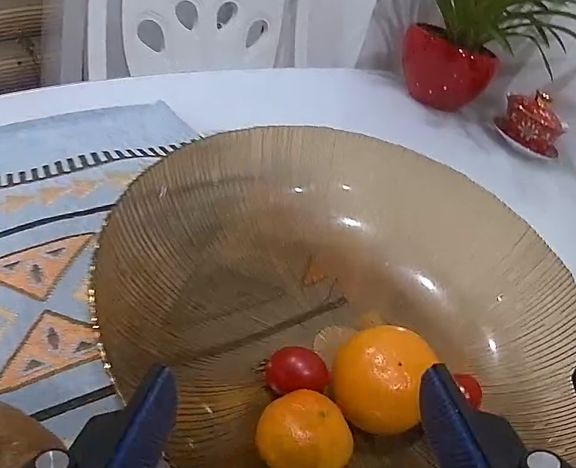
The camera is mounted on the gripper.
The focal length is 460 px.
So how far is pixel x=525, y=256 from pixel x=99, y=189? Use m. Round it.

0.30 meters

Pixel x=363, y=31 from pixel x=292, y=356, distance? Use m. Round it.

0.64 meters

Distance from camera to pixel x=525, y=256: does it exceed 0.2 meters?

Yes

